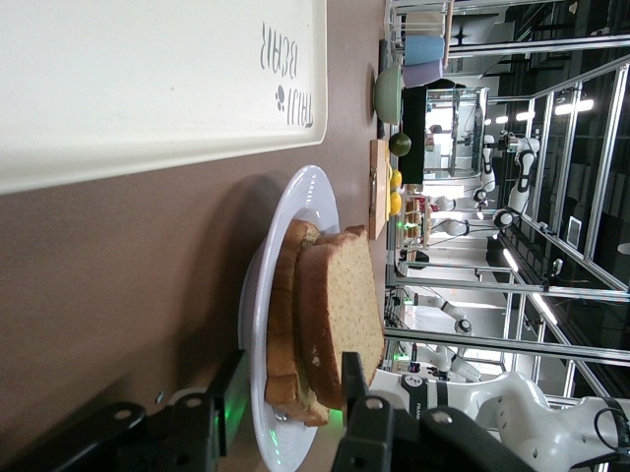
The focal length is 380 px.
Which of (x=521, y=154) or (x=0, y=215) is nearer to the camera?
(x=0, y=215)

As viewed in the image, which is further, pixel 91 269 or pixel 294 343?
pixel 294 343

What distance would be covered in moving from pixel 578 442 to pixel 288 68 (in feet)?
2.57

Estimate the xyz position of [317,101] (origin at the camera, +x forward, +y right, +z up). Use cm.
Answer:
(39.0, -0.1, 14.2)

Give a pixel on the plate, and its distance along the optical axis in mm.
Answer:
[264,294], 197 mm

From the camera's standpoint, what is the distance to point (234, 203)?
0.23 meters

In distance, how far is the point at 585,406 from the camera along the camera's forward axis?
70.3cm

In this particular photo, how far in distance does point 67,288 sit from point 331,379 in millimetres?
132

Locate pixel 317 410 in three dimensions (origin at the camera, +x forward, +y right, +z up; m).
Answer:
(0.267, 0.000, -0.120)

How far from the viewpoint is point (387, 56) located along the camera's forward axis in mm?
982

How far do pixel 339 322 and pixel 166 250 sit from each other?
0.11 m

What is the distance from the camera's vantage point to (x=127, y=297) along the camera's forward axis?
0.15 meters

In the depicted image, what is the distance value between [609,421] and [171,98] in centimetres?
84.9

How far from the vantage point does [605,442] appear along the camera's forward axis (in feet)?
2.12

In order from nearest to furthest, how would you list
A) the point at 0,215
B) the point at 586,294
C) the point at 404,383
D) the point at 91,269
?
the point at 0,215 < the point at 91,269 < the point at 404,383 < the point at 586,294

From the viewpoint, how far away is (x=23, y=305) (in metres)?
0.11

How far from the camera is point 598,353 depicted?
4.352 ft

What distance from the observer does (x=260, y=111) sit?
260mm
